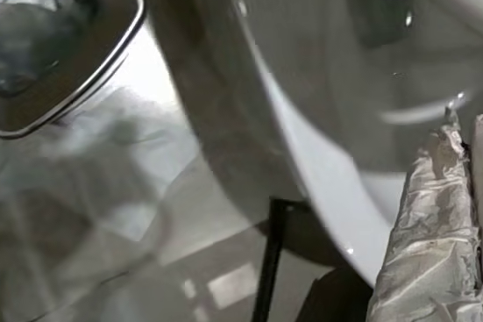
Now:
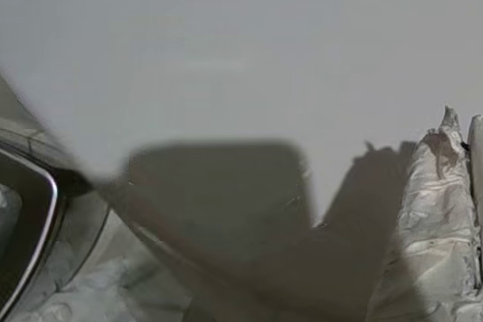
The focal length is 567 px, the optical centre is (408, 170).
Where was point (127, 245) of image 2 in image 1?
[130, 103]
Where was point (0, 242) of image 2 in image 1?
[51, 45]
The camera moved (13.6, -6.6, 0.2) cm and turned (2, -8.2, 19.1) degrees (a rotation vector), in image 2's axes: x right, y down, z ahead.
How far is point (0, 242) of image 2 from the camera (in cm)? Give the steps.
In image 1: (51, 45)
Lens distortion: too large to triangulate
Depth: about 56.2 cm
